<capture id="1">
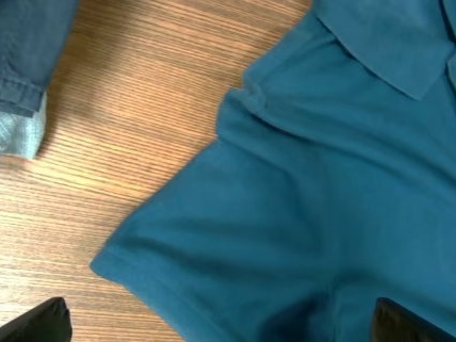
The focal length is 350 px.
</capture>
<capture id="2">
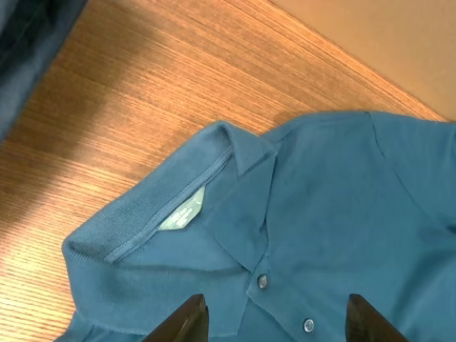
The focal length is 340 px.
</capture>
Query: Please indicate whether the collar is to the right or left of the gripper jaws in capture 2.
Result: left
